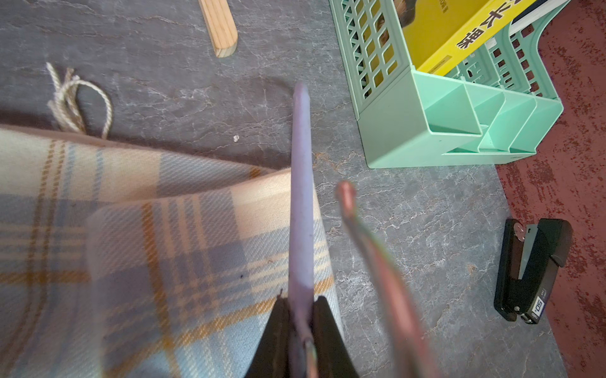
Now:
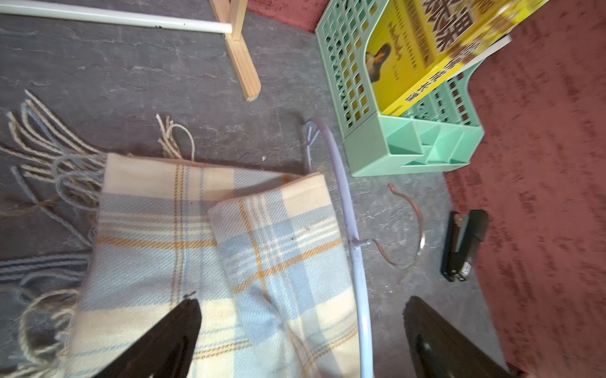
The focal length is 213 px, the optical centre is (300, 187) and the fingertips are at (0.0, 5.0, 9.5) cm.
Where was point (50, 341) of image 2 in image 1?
out of view
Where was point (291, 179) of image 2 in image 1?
[260, 174]
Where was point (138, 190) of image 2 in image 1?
out of view
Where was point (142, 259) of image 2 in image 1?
out of view
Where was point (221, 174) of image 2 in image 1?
[137, 160]
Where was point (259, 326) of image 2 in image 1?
out of view
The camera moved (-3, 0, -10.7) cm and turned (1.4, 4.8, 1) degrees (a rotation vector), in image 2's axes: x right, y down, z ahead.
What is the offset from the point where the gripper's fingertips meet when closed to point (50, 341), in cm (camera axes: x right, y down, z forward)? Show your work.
Same point in image 1: out of view, so can't triangulate
Depth by eye ≈ 17.1 cm
Right of the camera ≈ -20.2 cm
Down from the camera ≈ 11.6 cm
From the fingertips = (right, down, depth) - fingertips = (-20.2, 11.6, 17.1) - (0.0, 5.0, 9.5) = (-20.2, 6.6, 7.6) cm
Between the fingers? no
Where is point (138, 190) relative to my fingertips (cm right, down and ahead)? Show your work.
Same point in image 1: out of view, so can't triangulate
Depth by eye ≈ 21.8 cm
Right of the camera = (x - centre x) * depth / focal length = (138 - 300) * 21.8 / 213 = -16.6 cm
Down from the camera = (y - centre y) * depth / focal length = (190 - 187) * 21.8 / 213 = 0.3 cm
From the fingertips = (right, down, depth) - fingertips = (-16.6, 0.3, 21.8) - (0.0, 5.0, 9.5) = (-16.6, -4.7, 12.3) cm
Between the fingers? no
